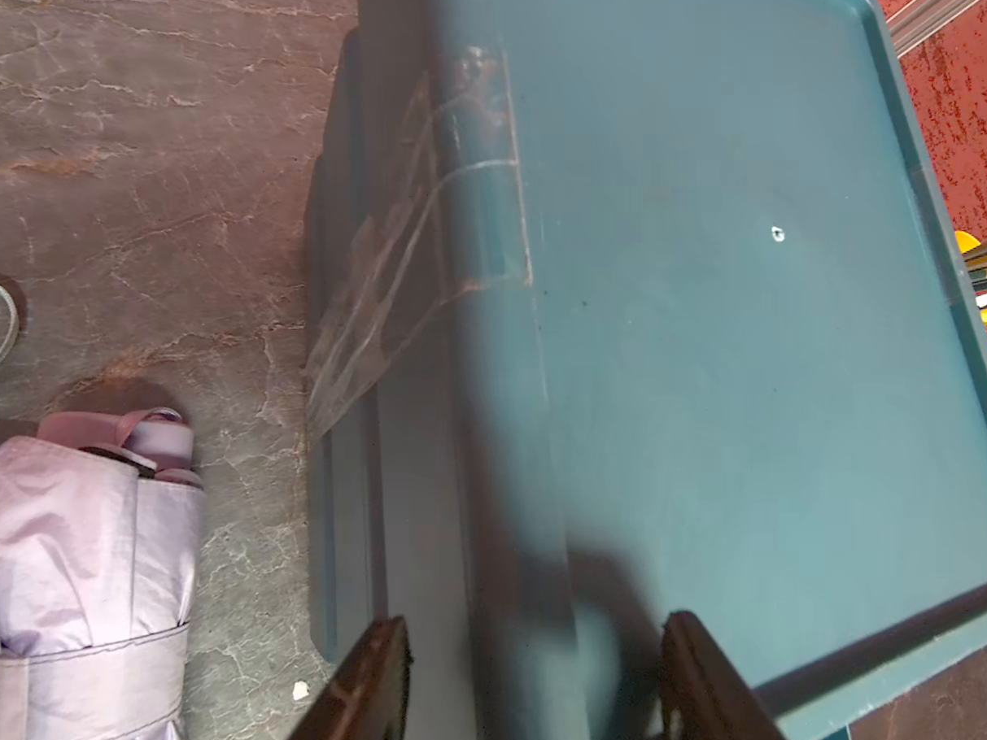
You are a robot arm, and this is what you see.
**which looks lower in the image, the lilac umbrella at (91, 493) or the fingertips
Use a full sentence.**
In the image, the fingertips appear lower than the lilac umbrella at (91, 493).

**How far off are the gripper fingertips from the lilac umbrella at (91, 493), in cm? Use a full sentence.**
The straight-line distance between the gripper tips and the lilac umbrella at (91, 493) is 17.7 centimeters.

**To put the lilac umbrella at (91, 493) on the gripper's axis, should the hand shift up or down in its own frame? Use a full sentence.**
In the end effector's frame, the vertical direction toward the lilac umbrella at (91, 493) is down.

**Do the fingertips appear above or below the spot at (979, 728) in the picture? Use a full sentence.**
The fingertips appear above the spot at (979, 728) in the picture.

